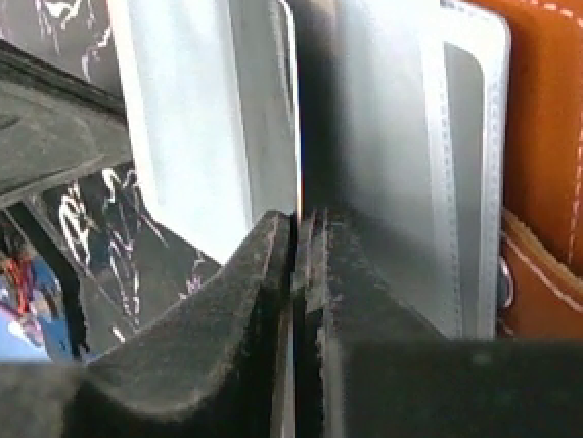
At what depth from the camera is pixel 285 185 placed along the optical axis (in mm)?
165

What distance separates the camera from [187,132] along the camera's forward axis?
0.203 metres

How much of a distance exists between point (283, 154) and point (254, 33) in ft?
0.080

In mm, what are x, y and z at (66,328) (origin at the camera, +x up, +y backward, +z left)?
(-53, -411, 110)

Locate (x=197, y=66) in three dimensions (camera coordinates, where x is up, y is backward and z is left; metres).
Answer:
(0.035, -0.186, 0.022)

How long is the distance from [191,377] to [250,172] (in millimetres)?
112

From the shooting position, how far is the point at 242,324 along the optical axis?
3.65 inches

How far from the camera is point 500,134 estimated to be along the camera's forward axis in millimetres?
113

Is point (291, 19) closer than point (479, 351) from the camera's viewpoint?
No

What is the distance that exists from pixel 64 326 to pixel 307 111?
0.976 ft

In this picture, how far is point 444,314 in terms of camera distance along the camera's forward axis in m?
0.141

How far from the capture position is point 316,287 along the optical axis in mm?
110

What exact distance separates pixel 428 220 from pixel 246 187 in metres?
0.067

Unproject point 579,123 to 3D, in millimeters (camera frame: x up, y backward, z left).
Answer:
(13, -108, -40)

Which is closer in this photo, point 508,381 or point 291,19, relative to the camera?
point 508,381

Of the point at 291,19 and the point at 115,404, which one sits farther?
the point at 291,19

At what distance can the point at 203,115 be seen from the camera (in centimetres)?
19.2

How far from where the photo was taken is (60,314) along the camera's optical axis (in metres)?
0.409

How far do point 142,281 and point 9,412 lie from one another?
0.905ft

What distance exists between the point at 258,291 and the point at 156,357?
22mm

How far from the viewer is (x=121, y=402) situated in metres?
0.044
